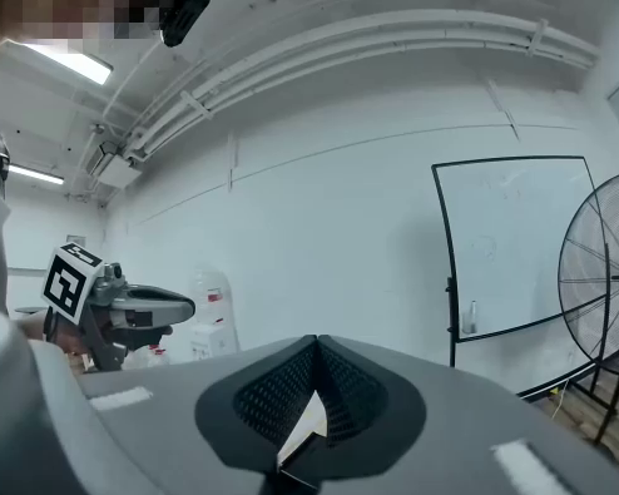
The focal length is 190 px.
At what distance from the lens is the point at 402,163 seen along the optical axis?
3.706ft

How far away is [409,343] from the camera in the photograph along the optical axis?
102.6 centimetres

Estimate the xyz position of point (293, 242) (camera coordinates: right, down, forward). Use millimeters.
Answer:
(-116, -37, 1390)

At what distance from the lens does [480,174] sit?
69.5 centimetres

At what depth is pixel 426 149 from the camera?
1.07 m

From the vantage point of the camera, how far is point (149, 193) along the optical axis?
94.19 inches

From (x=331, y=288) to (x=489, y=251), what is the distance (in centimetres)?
94.2

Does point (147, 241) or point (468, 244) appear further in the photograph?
point (147, 241)

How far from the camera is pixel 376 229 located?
1171mm

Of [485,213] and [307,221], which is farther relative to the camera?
[307,221]

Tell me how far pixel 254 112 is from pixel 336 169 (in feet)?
3.94

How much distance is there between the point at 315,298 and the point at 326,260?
0.933ft

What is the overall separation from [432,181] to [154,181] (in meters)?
3.49

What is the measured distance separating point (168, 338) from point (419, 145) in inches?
119.84

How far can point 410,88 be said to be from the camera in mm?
1130

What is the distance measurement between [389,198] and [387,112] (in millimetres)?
723

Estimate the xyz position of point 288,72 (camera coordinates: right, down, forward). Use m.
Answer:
(-0.176, -1.328, 1.125)

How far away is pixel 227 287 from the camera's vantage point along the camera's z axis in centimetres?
159.6

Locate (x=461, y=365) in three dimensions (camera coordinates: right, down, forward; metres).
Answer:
(0.930, 0.738, 0.852)

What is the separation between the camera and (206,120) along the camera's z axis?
2031 millimetres

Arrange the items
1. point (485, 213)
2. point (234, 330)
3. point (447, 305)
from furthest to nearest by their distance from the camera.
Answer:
point (234, 330)
point (447, 305)
point (485, 213)

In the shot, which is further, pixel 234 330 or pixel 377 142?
pixel 234 330

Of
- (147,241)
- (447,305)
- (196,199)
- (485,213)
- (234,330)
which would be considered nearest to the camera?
(485,213)
